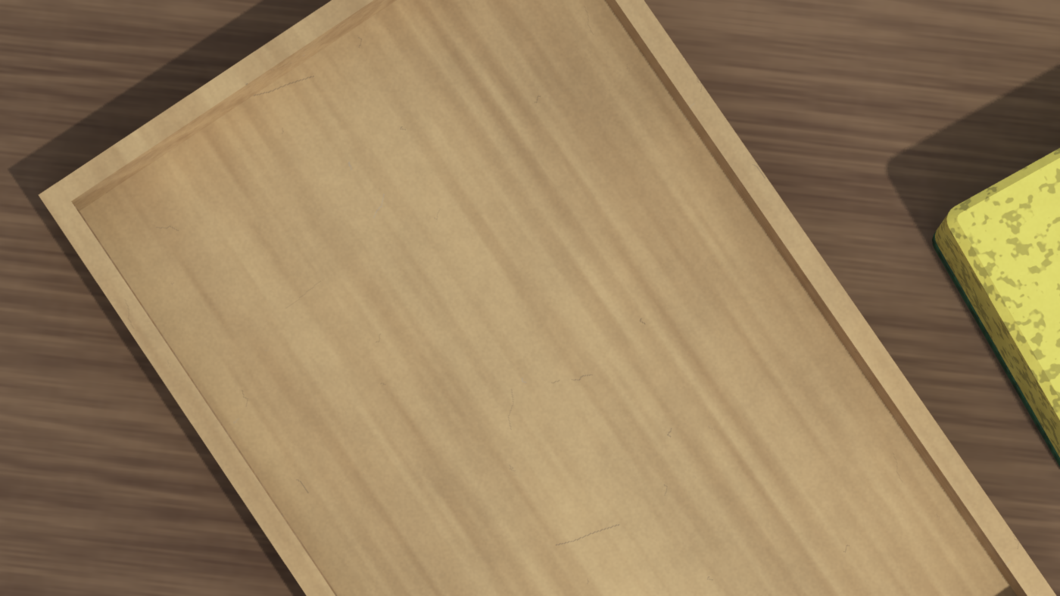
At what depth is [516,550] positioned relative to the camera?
86.2 cm

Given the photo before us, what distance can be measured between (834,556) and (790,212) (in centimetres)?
7.6

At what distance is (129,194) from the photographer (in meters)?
0.87

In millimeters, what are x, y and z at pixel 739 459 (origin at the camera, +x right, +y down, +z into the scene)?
(46, 35, 864)

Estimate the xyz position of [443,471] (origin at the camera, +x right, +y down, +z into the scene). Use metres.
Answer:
(-0.019, 0.038, 0.864)

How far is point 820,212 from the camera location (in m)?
0.87

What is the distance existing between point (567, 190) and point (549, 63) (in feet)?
0.10

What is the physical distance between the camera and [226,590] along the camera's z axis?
86.4cm

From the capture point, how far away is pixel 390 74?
0.87 meters

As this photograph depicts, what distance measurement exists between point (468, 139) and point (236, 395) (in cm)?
7.6

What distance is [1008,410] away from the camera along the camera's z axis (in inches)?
34.15

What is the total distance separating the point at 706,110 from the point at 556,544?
10.0 cm

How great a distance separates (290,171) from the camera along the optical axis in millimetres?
872

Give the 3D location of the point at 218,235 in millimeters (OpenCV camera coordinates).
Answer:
(-69, -14, 870)

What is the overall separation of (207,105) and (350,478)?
87 mm

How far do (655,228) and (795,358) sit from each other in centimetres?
4.2

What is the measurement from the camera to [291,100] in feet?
2.87

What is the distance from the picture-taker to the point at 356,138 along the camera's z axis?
873 mm
